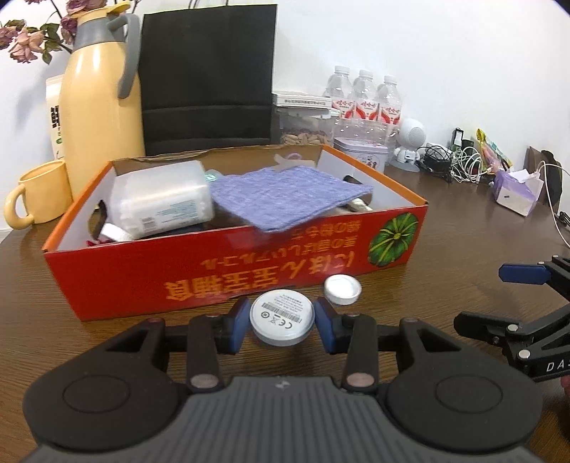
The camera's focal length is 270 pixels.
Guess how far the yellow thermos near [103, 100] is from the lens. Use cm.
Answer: 26.2 cm.
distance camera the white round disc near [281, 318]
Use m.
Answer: 0.134 m.
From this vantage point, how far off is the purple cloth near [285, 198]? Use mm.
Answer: 192 mm.
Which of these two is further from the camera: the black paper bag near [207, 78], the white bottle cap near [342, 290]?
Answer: The black paper bag.
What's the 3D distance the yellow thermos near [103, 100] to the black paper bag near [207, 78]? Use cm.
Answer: 19.9 cm.
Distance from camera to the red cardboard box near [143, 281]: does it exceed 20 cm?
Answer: No.
